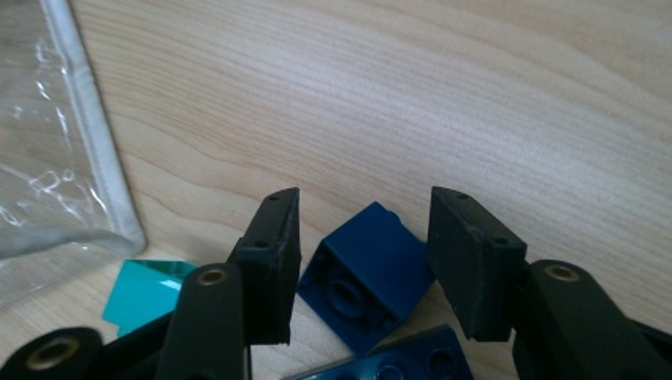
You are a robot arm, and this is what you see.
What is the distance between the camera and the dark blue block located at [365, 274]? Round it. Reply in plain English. Relative to the camera, the dark blue block located at [365, 274] sits at a depth of 11 cm.
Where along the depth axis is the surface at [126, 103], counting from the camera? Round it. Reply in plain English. From the lens, the surface at [126, 103] is about 16 cm away.
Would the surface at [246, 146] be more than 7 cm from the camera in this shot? Yes
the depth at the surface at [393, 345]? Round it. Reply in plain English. Measured from the camera, the surface at [393, 345] is 11 cm away.
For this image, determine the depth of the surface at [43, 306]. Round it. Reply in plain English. The surface at [43, 306] lies at roughly 14 cm from the camera.
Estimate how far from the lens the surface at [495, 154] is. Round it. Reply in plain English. Looking through the camera, the surface at [495, 154] is about 13 cm away.
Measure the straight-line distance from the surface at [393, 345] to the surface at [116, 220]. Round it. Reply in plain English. Straight-line distance, the surface at [393, 345] to the surface at [116, 220]: 12 cm.
